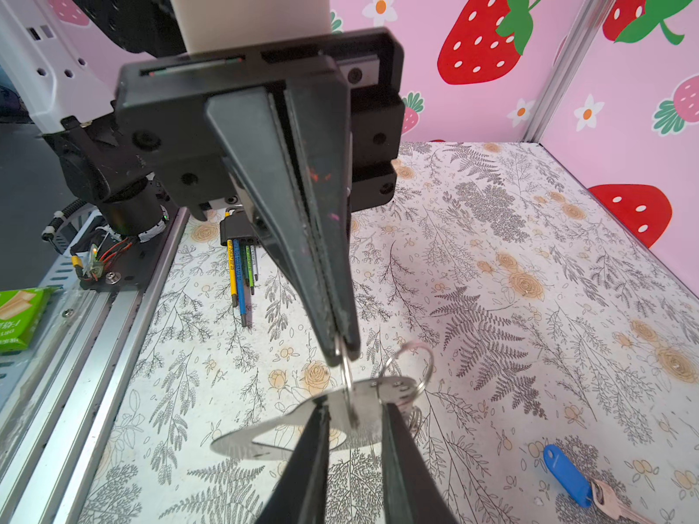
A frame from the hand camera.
Should a rope on the blue tag near (576,484) be pulled leftwards to centre it in the frame?
[A] yes
[B] no
Answer: [A] yes
If the blue tag near (576,484) were moved to the other side of the green packet near (6,326), which way would it travel in the picture, right or left?
[A] left
[B] right
Answer: [A] left
